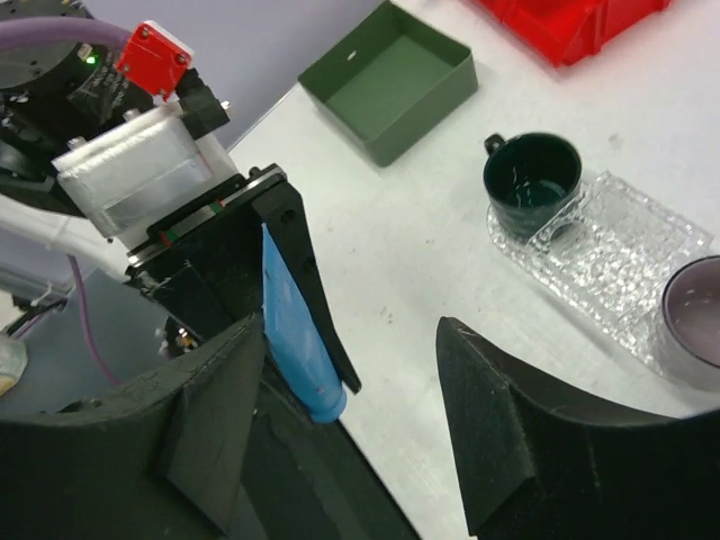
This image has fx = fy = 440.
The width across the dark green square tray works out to 19 centimetres.
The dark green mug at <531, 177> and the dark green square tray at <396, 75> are 30 centimetres apart.
